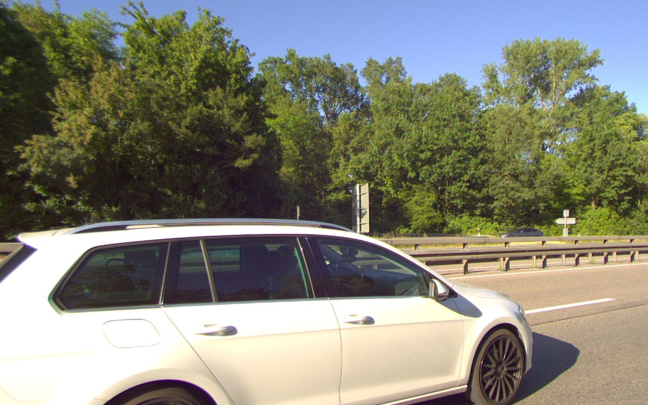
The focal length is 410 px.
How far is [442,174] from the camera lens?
172 ft

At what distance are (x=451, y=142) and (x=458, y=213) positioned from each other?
47.0 feet

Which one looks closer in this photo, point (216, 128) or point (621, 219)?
point (216, 128)

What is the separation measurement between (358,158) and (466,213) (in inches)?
614

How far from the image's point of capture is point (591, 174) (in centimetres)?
5587

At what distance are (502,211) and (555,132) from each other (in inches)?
808

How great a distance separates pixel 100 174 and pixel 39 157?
10.6ft

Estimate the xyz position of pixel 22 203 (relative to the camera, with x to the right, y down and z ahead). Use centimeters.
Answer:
(-1482, 5, 2077)

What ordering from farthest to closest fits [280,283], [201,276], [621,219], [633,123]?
[633,123]
[621,219]
[280,283]
[201,276]

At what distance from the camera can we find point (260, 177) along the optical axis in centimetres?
3020

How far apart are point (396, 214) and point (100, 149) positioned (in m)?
40.7

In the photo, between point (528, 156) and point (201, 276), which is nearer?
point (201, 276)

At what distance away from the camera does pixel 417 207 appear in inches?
2006

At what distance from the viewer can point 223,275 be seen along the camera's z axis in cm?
240

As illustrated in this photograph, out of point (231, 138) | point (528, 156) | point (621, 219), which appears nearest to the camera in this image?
point (231, 138)

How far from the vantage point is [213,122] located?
2371 centimetres

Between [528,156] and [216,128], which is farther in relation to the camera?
[528,156]

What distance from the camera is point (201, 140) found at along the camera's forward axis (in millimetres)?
23422

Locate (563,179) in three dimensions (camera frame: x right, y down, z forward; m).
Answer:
(33.88, -3.05, 57.88)

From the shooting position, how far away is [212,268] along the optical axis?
2.39m

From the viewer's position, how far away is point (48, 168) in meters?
20.2

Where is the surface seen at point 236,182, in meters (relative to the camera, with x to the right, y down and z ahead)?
(-5.56, -1.18, 26.54)

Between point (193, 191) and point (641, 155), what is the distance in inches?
2200
